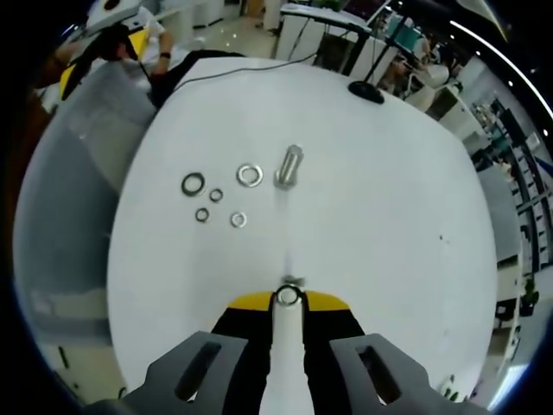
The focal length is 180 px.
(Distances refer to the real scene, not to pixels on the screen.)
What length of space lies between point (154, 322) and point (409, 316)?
372 millimetres

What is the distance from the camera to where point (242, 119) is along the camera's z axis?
0.28 m

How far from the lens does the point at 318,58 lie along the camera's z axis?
1518 mm

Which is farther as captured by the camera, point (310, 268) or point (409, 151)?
point (409, 151)

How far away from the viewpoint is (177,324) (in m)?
0.16

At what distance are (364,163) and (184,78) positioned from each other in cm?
44.4

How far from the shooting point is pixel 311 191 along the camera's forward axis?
25.0cm

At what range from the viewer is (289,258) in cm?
21.4

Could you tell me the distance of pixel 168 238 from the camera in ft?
0.64

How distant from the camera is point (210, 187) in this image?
225mm

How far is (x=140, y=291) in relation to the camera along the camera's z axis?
16.2 cm

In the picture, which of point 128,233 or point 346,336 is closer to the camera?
point 346,336

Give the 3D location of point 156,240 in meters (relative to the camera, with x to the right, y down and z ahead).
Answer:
(-0.158, 0.037, 0.189)

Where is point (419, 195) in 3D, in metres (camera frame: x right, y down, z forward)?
(0.280, -0.032, 0.299)

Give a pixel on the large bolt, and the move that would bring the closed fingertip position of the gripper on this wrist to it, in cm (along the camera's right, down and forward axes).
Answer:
(289, 167), offset (0.4, -11.2, 7.8)

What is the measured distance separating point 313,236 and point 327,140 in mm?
169

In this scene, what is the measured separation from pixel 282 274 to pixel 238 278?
0.05 meters

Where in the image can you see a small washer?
[281, 298]

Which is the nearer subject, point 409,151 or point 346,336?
point 346,336
